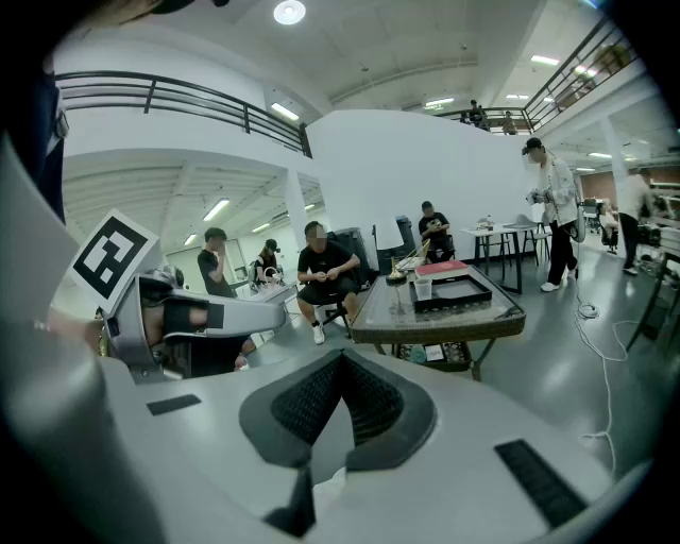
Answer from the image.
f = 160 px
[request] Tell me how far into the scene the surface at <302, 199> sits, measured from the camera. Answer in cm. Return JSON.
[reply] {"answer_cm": 270}
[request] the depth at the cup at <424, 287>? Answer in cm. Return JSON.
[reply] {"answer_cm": 56}
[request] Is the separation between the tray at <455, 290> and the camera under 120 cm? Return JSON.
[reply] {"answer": true}
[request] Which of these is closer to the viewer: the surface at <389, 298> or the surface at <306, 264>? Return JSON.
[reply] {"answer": "surface at <389, 298>"}
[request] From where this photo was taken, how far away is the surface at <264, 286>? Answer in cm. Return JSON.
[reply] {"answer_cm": 207}
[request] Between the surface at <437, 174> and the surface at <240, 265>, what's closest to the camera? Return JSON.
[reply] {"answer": "surface at <437, 174>"}
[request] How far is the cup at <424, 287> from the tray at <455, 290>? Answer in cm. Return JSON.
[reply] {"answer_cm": 20}
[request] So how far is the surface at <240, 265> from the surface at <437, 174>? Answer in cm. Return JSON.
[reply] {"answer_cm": 623}
